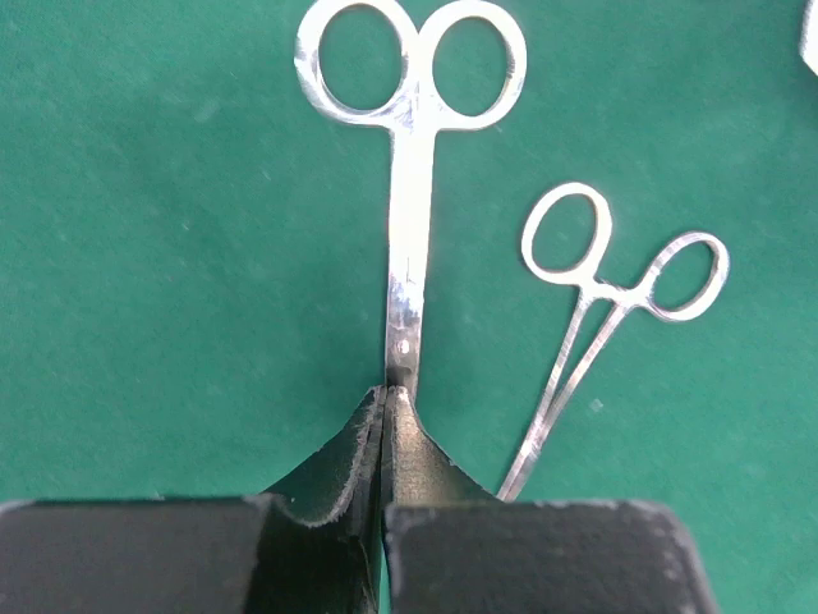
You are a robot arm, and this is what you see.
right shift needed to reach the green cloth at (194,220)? No.
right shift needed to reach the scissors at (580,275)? Yes.
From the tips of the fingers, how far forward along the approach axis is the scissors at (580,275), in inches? Approx. 1.0 in.
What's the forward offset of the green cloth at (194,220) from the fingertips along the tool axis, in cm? Looks like 2.1 cm.
